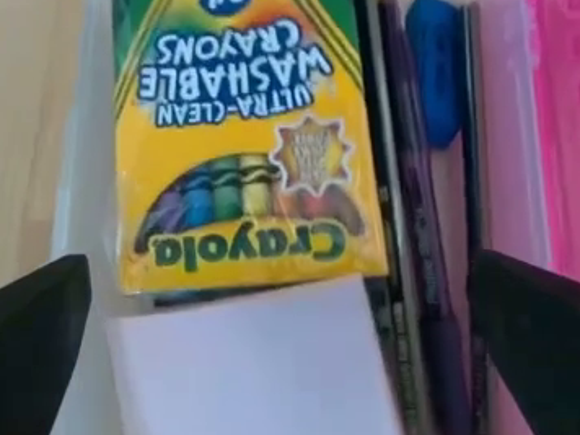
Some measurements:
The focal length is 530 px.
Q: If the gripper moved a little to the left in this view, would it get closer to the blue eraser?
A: No.
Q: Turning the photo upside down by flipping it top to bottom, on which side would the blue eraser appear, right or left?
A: Right.
